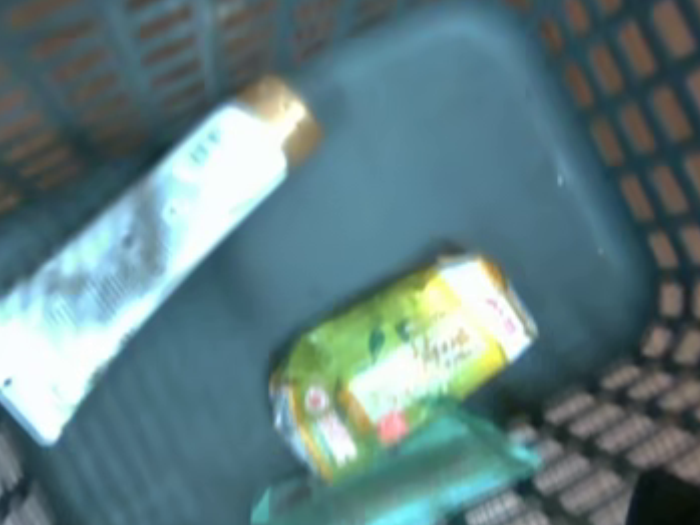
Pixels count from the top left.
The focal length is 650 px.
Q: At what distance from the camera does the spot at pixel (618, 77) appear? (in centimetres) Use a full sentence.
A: Looking through the camera, the spot at pixel (618, 77) is about 36.6 centimetres away.
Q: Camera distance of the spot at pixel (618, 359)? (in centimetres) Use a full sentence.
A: From the viewpoint of this photo, the spot at pixel (618, 359) is 40.0 centimetres away.
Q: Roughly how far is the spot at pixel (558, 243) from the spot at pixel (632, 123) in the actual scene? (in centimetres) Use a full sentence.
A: The Euclidean distance from the spot at pixel (558, 243) to the spot at pixel (632, 123) measures 7.8 centimetres.
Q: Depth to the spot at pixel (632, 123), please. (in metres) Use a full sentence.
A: In this image, the depth of the spot at pixel (632, 123) is roughly 0.374 metres.
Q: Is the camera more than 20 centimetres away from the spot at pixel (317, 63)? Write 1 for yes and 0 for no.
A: 1
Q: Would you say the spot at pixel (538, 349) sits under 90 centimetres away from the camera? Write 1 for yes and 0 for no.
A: 1
